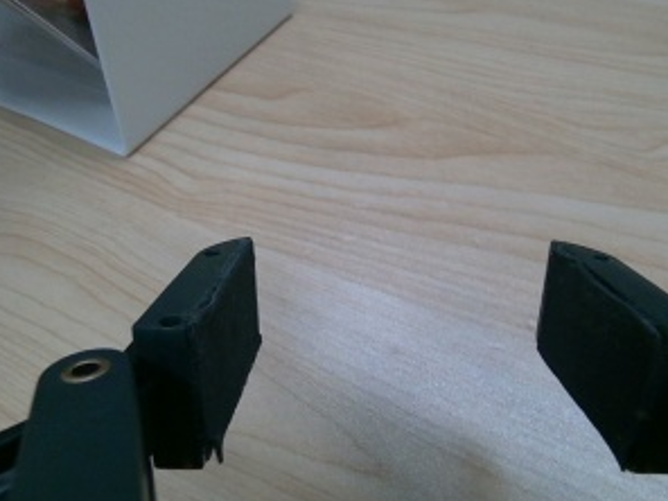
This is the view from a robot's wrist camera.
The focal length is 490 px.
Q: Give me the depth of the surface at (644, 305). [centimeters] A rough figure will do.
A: 7
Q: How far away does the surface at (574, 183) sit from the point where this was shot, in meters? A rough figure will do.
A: 0.18
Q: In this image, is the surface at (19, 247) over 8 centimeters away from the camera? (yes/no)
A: Yes
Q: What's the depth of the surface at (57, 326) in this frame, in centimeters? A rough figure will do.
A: 15
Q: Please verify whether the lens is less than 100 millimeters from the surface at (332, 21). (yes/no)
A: No
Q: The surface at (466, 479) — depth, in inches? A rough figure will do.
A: 5
